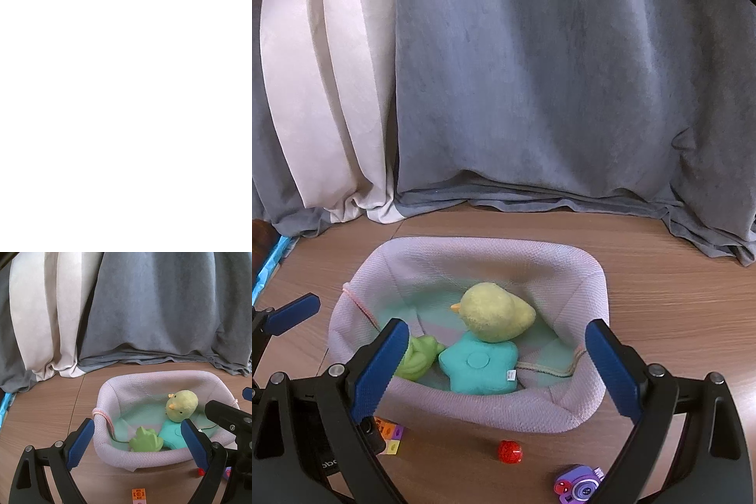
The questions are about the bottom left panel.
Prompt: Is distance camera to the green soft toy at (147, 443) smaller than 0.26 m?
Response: Yep.

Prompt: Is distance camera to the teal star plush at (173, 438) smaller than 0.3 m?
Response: Yep.

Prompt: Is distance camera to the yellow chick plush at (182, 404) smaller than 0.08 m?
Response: Nope.

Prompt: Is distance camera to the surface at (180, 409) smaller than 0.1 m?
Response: Nope.

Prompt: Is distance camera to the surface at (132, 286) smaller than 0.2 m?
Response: Nope.

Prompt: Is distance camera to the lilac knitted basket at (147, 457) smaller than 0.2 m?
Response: Yep.

